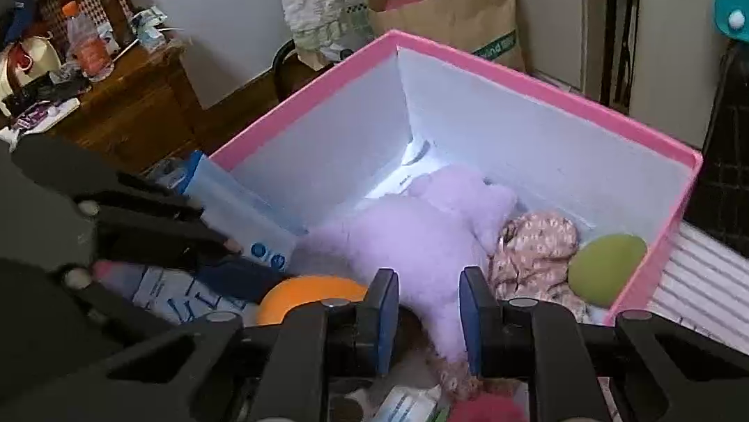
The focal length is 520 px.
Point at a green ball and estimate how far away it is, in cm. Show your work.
Pixel: (603, 268)
Edges: (580, 297), (626, 234)
Span in pixels = √((626 - 580)² + (297 - 234)²) = 78 px
True span ≈ 4.1 cm
Distance = focal length × true span / span in pixels = 520 × 4.1 / 78 = 27.3 cm
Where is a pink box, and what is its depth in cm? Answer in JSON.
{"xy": [405, 107], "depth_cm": 36.0}
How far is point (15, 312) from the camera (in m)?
0.096
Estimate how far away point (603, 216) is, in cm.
27.9
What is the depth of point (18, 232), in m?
0.118
